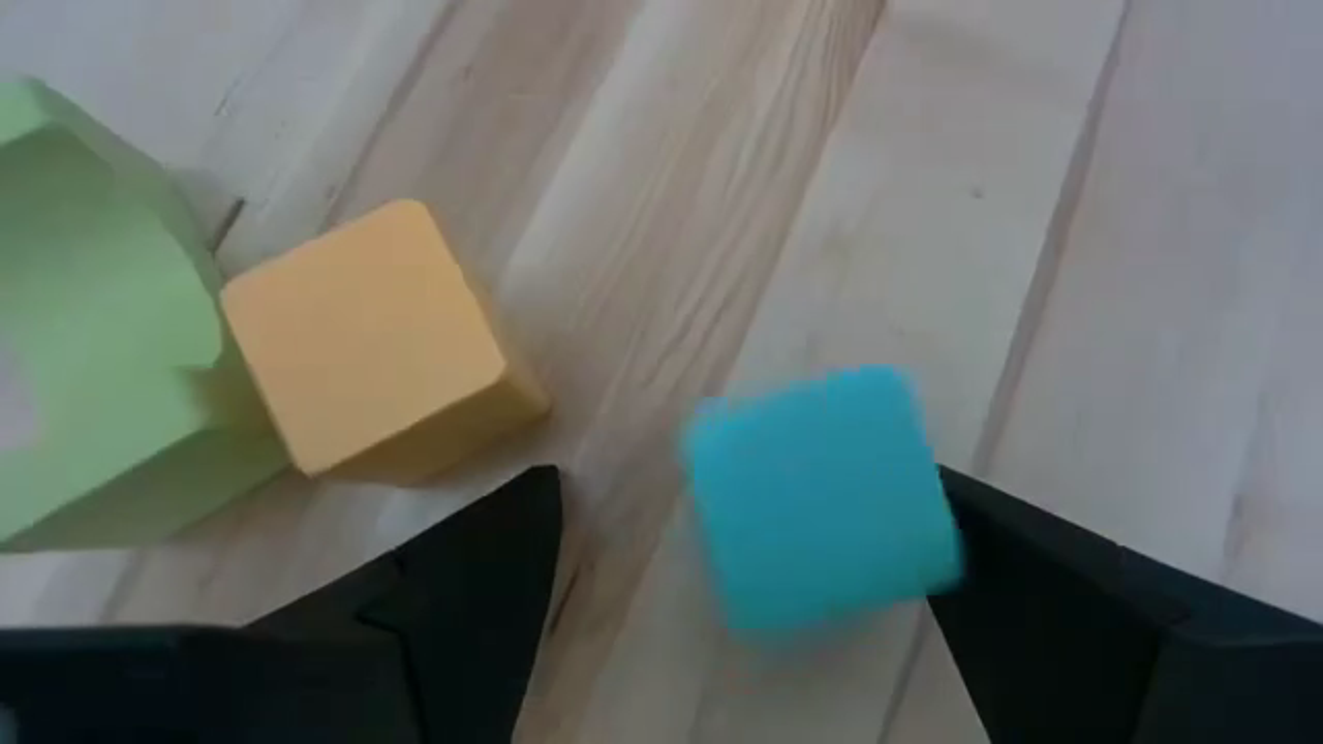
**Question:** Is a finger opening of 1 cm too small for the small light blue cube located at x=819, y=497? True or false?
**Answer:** true

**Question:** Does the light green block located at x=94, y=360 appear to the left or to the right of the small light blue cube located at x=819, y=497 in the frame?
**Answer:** left

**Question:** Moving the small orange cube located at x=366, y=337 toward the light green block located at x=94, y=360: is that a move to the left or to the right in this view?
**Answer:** left

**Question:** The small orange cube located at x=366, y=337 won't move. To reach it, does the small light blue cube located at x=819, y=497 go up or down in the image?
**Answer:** up

